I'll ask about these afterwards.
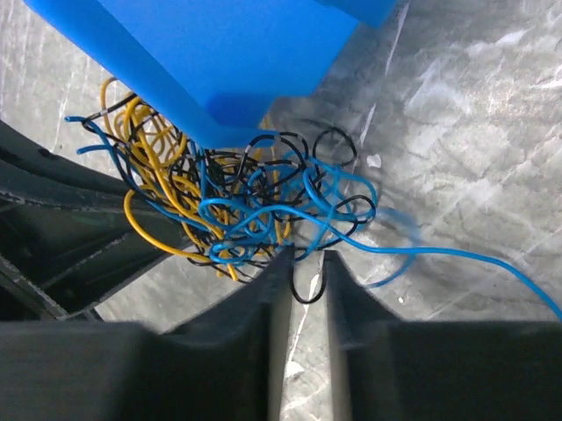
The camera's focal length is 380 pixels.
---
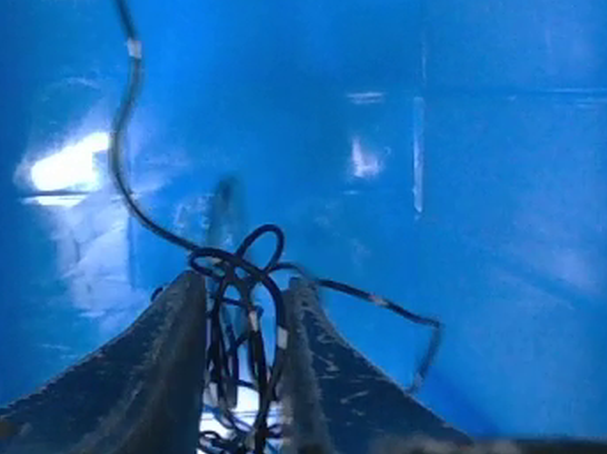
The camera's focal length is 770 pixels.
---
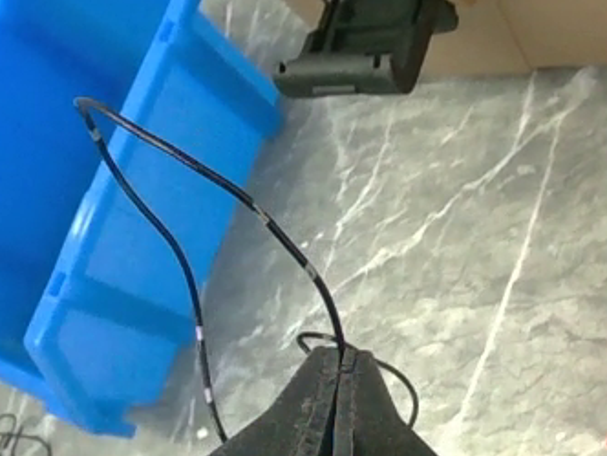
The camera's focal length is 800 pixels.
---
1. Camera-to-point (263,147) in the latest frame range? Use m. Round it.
Around 0.50 metres.
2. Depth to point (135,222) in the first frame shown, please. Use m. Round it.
Around 0.18 metres.
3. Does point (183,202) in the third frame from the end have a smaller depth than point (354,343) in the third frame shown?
Yep.
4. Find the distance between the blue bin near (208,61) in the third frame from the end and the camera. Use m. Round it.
Around 0.11 metres.
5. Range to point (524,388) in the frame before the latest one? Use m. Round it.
Around 0.16 metres.
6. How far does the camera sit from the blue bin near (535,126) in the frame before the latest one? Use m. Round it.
Around 0.15 metres.
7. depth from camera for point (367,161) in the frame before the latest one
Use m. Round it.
Around 0.22 metres.
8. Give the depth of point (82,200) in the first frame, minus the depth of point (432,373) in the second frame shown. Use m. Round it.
-0.05 metres.
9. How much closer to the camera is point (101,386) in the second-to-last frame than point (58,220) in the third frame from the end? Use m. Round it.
0.09 metres.
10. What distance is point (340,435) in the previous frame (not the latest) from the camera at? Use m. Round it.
Around 0.08 metres.
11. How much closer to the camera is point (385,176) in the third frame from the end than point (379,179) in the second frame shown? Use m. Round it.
0.07 metres.
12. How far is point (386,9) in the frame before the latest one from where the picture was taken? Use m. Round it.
Around 0.22 metres.
